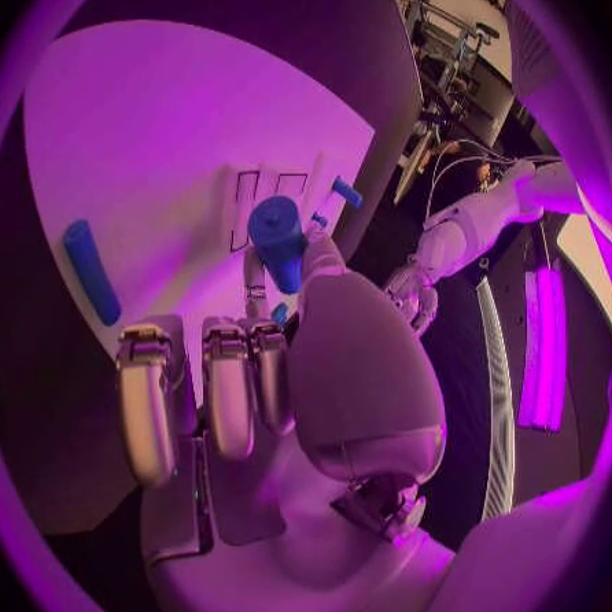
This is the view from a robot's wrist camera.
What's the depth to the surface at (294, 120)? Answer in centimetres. I'd estimate 12.1 centimetres.
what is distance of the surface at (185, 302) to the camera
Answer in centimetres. Roughly 13.9 centimetres.
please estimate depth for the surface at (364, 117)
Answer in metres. That's 0.199 metres.
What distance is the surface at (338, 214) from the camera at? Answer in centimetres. I'd estimate 33.6 centimetres.
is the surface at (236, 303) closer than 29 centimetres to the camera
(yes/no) Yes.
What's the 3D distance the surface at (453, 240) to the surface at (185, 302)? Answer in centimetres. Just about 47.5 centimetres.
